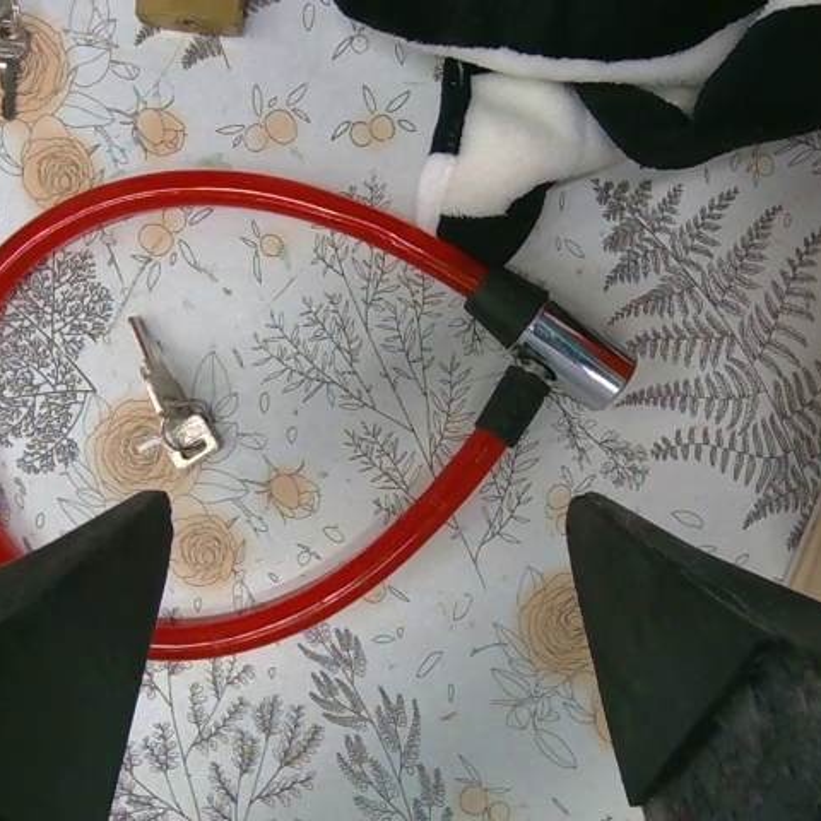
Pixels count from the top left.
How deep is the black-and-white garment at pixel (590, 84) relative to the fingertips, in the gripper's pointing direction in mm?

139

Which way is the small silver key at pixel (187, 431), left or right of the gripper jaws?

left

Project the fingertip-to-small silver key at pixel (187, 431) vector onto the approach axis: how long is it in mm?

86

If the jaws kept going straight ahead, would they pass within 30 millimeters of the black-and-white garment? Reply YES or NO.

NO

